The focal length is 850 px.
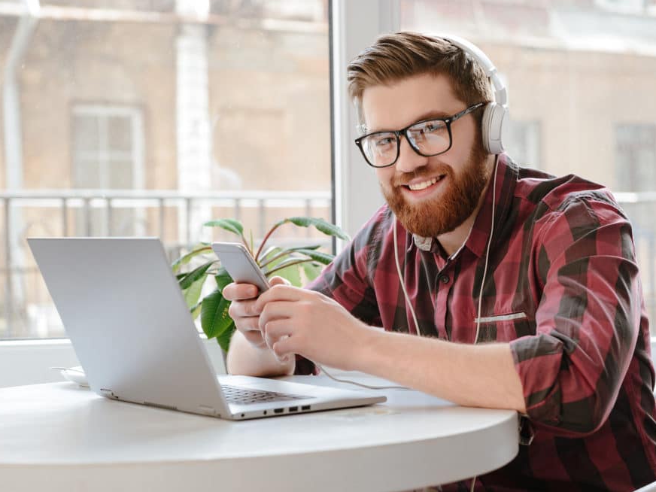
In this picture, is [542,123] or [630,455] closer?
[630,455]

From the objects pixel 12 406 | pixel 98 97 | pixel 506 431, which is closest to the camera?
pixel 506 431

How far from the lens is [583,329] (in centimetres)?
106

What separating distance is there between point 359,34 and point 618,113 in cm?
97

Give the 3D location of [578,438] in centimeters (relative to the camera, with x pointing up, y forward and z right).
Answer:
(-29, 130, 38)

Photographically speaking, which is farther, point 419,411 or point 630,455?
point 630,455

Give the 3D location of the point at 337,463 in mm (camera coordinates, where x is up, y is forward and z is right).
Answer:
(-213, 832, 9)

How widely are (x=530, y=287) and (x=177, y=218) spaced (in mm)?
1518

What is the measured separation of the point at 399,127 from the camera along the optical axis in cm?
141

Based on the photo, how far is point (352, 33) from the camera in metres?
2.39

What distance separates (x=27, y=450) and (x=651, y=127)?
8.06 ft

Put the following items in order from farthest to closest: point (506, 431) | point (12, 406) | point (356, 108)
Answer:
point (356, 108) > point (12, 406) > point (506, 431)

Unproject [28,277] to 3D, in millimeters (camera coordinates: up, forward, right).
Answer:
(-94, 2543, -906)

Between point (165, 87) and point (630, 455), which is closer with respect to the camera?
point (630, 455)

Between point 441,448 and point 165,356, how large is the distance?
0.36 meters

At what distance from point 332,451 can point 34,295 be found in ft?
6.33

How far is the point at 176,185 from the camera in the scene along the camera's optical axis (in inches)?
102

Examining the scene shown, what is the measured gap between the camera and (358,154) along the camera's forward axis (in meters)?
2.41

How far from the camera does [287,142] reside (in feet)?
8.52

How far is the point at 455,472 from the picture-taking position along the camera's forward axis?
2.95ft

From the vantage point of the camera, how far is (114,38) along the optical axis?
2.47 meters

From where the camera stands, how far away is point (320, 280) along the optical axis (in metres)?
1.76

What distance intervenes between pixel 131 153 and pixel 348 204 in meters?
0.69
